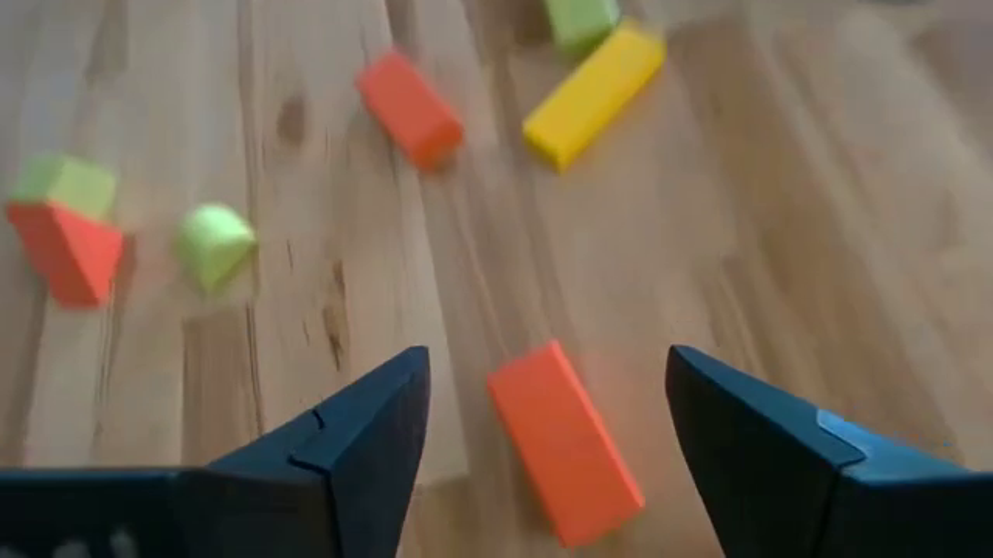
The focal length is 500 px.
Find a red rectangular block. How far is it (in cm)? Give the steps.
Location: (567, 442)
Endpoints: (523, 467), (604, 423)
Size in the image = sqrt((604 - 523)^2 + (467 - 423)^2) = 92 px
Actual size: about 3.1 cm
Distance from the camera = focal length * actual size / size in the image = 500 * 3.1 / 92 = 16.8 cm
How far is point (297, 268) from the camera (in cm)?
24.8
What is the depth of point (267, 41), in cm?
30.8
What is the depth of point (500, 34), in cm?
26.9
